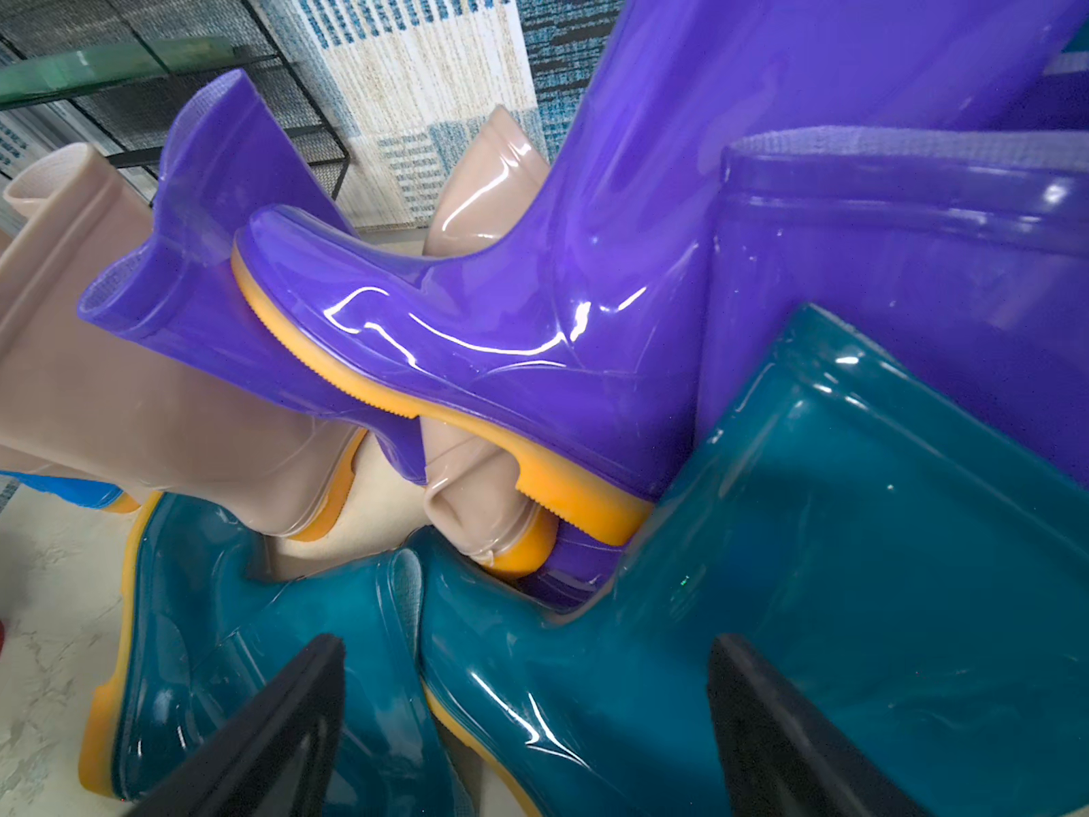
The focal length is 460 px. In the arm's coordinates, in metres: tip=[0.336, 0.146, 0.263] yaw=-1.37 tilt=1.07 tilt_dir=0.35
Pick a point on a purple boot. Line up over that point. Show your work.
Purple boot: pixel (536, 342)
Where the gripper would land: (608, 703)
Offset right in the image ~ -0.008 m
Offset up in the image ~ 0.118 m
Image right, in the arm's axes = (cos(yaw), sin(yaw)) = (cos(-1.37), sin(-1.37)) = (0.199, -0.980)
Image up, in the arm's axes = (-sin(yaw), cos(yaw)) = (0.980, 0.199)
Move = offset right * image right + offset up * image up = -0.008 * (0.199, -0.980) + 0.118 * (0.980, 0.199) = (0.114, 0.031) m
New position = tip + move = (0.336, 0.146) + (0.114, 0.031) = (0.450, 0.177) m
Length of the move = sqrt(0.114**2 + 0.031**2) = 0.118 m
Lined up to begin with (within 0.02 m)? 0.118 >= 0.02, so no
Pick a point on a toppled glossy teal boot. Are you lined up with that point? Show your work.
Toppled glossy teal boot: pixel (214, 631)
Where the gripper would land: (608, 703)
Offset right in the image ~ -0.300 m
Offset up in the image ~ 0.045 m
Image right, in the arm's axes = (cos(yaw), sin(yaw)) = (cos(-1.37), sin(-1.37)) = (0.199, -0.980)
Image up, in the arm's axes = (-sin(yaw), cos(yaw)) = (0.980, 0.199)
Move = offset right * image right + offset up * image up = -0.300 * (0.199, -0.980) + 0.045 * (0.980, 0.199) = (-0.016, 0.303) m
New position = tip + move = (0.336, 0.146) + (-0.016, 0.303) = (0.320, 0.449) m
Length of the move = sqrt((-0.016)**2 + 0.303**2) = 0.303 m
Lined up (within 0.02 m)? 0.303 >= 0.02, so no
